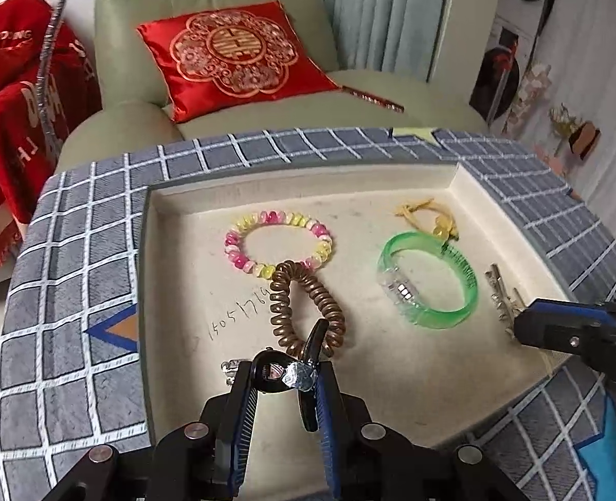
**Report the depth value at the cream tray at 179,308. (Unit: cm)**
about 17.6 cm

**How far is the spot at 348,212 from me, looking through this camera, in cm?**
about 25.5 cm

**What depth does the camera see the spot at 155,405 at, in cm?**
about 11.6 cm

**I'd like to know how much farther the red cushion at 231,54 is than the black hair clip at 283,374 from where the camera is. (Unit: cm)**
about 51.8 cm

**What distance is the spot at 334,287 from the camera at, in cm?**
about 20.0 cm

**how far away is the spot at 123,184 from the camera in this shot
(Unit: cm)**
about 26.7 cm

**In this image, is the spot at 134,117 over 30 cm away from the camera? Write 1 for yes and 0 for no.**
1

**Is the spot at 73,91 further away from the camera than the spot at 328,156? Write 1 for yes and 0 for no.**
1

